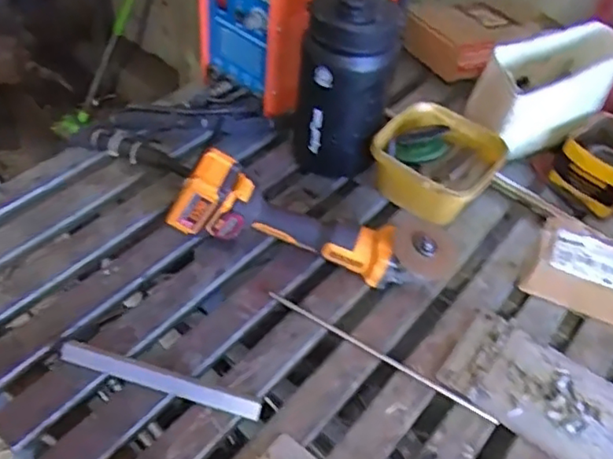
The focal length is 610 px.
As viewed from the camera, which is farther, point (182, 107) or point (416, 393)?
point (182, 107)

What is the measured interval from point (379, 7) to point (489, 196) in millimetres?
358

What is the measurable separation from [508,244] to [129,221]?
548 millimetres

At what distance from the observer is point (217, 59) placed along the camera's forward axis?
0.98 m

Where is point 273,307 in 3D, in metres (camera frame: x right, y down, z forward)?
(-0.043, 0.101, 0.788)

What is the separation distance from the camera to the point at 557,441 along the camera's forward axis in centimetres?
69.4

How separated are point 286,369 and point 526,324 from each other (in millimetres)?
327

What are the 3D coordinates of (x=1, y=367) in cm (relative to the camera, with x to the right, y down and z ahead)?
(-34.7, 15.7, 69.3)

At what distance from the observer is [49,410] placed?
673 millimetres

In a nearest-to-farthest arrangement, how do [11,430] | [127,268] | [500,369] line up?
1. [11,430]
2. [500,369]
3. [127,268]

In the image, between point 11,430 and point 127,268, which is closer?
point 11,430

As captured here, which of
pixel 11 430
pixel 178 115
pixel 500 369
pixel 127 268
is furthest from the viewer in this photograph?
pixel 178 115

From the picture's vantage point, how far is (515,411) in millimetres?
713

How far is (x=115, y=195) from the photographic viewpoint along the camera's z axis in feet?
2.95

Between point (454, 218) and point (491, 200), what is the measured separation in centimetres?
7.0

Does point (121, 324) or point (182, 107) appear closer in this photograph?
point (121, 324)

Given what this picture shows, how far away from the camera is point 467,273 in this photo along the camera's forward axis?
88.1 cm

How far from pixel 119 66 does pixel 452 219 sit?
162.0 centimetres

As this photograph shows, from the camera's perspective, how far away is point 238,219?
786mm

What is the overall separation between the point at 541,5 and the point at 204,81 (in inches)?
27.84

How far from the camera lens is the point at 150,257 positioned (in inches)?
32.53

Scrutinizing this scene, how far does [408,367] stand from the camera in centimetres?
73.8

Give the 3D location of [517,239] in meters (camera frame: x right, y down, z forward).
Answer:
(0.310, 0.014, 0.896)
